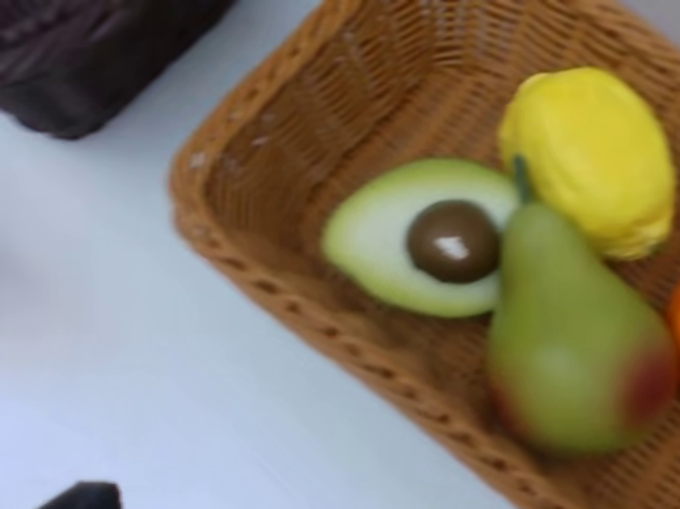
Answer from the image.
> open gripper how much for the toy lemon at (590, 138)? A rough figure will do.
0.06 m
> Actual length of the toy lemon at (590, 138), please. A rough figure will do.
0.08 m
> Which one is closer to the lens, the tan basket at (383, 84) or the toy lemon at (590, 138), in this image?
The toy lemon
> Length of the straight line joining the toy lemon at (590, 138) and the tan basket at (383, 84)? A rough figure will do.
0.10 m
